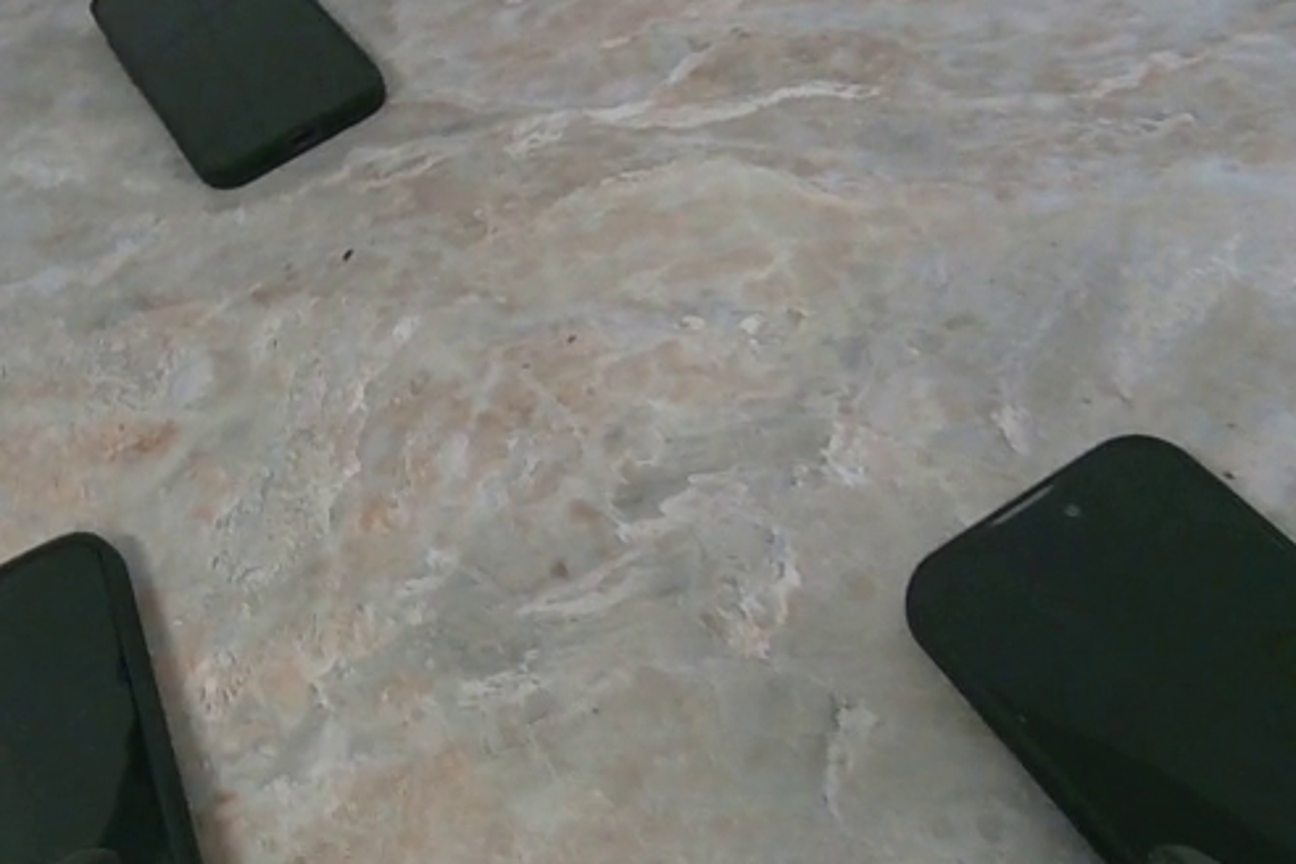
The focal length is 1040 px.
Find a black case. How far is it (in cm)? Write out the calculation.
Location: (241, 61)
Opposite edges: (154, 107), (314, 0)
Span in the image = sqrt((314 - 154)^2 + (107 - 0)^2) = 192 px
Actual span ≈ 7.3 cm
Distance = focal length * actual span / span in the image = 1040 * 7.3 / 192 = 39.5 cm
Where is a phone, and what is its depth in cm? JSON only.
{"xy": [6, 733], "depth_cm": 24.4}
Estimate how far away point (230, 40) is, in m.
0.386
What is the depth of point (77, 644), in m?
0.255
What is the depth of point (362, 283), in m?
0.318
